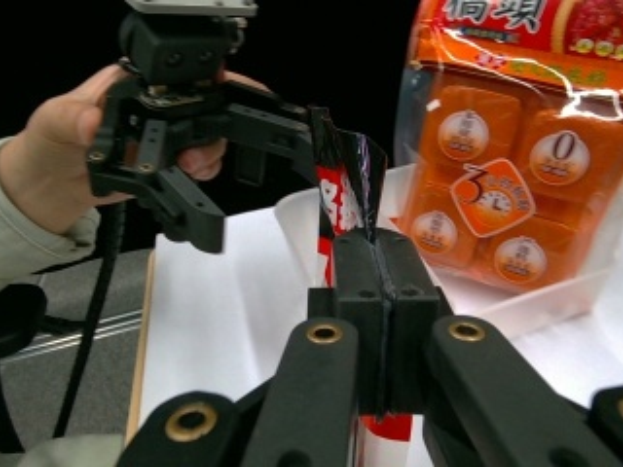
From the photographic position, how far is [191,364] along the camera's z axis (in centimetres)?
33.6

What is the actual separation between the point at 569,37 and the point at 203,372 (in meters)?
0.350

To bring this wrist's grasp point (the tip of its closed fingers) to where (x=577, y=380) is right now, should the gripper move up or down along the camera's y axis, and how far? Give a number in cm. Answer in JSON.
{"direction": "down", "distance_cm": 9.2}

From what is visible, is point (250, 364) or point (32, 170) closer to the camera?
point (32, 170)

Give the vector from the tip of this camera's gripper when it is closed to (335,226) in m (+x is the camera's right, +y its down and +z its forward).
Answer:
(-0.006, -0.009, 0.037)

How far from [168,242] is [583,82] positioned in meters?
0.413

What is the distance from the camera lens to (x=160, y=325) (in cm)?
37.6

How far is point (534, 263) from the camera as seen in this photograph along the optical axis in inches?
12.22

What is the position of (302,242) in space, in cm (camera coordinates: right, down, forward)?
(-0.7, 0.8, 36.4)

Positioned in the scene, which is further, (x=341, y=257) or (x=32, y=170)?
(x=32, y=170)

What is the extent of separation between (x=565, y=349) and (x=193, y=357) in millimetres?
282

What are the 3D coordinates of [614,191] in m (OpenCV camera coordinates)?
(0.207, -0.029, 0.278)

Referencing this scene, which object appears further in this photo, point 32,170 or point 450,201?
point 450,201

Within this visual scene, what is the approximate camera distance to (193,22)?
0.776 feet

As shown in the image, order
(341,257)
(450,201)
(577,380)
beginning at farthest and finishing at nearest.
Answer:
(450,201)
(577,380)
(341,257)

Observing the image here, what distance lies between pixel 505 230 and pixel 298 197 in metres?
0.162

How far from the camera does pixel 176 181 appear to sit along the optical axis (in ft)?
0.626

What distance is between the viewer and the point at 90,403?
1.159 m

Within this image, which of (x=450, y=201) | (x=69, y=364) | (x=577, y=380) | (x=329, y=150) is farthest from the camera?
(x=69, y=364)

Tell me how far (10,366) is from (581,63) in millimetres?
1589

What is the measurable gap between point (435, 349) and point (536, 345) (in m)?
0.281

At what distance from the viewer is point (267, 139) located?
246 mm

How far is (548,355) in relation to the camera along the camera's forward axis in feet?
0.963

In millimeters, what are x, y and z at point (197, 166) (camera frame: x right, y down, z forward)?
(-69, -41, 261)

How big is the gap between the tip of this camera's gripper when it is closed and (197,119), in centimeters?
17.2

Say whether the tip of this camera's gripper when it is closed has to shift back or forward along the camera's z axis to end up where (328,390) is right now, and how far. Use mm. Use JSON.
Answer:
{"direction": "back", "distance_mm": 55}

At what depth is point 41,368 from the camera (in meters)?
1.286
